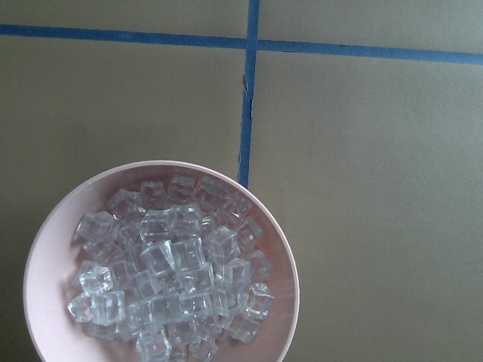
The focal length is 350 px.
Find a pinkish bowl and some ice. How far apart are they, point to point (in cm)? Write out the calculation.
Pinkish bowl: pixel (59, 338), depth: about 27.7 cm
Ice: pixel (108, 303), depth: about 29.2 cm
Gap in the image plane: about 4.1 cm
Depth gap = 29.2 - 27.7 = 1.5 cm
Distance = sqrt(gap in the image plane^2 + depth gap^2) = sqrt(4.1^2 + 1.5^2) = 4.4 cm
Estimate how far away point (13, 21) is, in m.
0.335
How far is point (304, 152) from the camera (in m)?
0.349
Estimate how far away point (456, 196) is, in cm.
35.5
